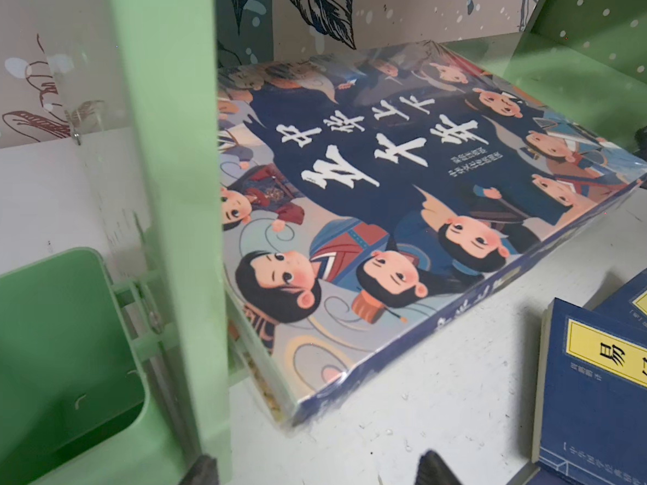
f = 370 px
Q1. Distance of the spot at (619, 44) from the lens (cm)? Just the number.
A1. 39.9

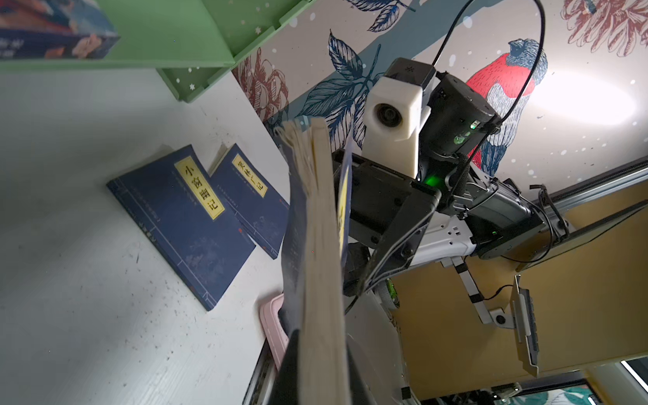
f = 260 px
Q2. Distance of the spot at (125, 95) from the lens (cm)? Just the number.
A2. 35.0

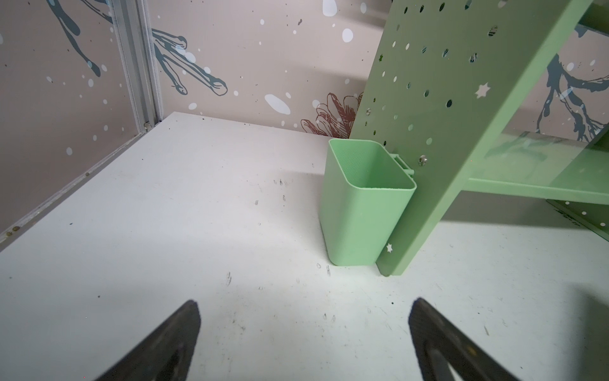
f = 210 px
Q3. Distance of the spot at (344, 208) from the lens (cm)? Just the number.
A3. 18.6

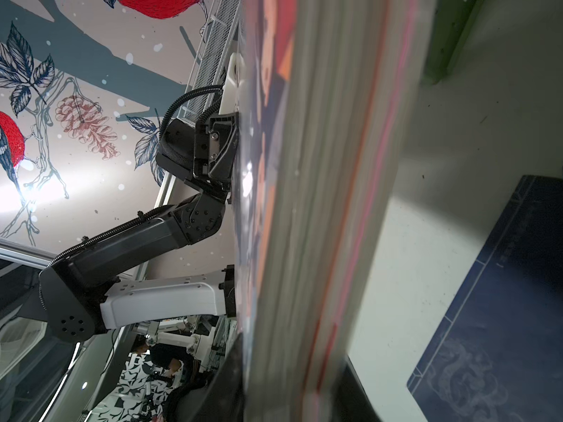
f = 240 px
Q4. Distance of the spot at (17, 50) from the lens (cm)? Just the number.
A4. 56.8

